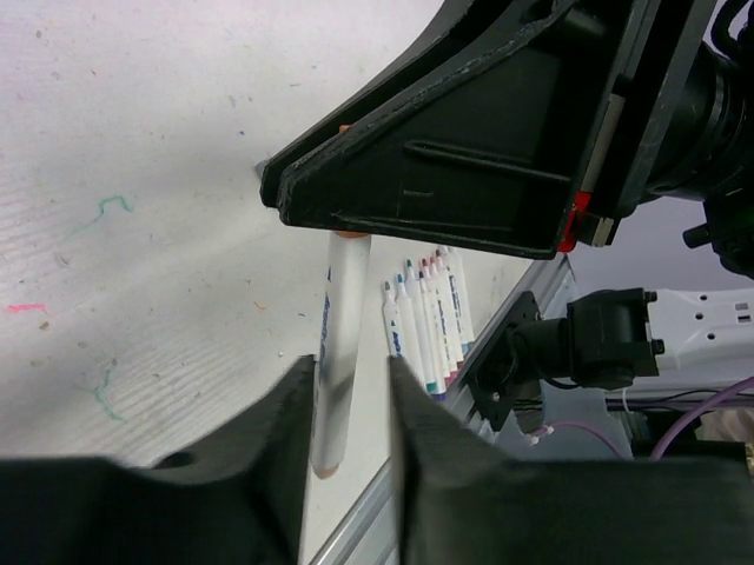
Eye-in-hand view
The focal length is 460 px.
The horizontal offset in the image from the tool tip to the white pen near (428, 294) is 4.8 centimetres right.
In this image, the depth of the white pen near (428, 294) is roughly 40.4 centimetres.
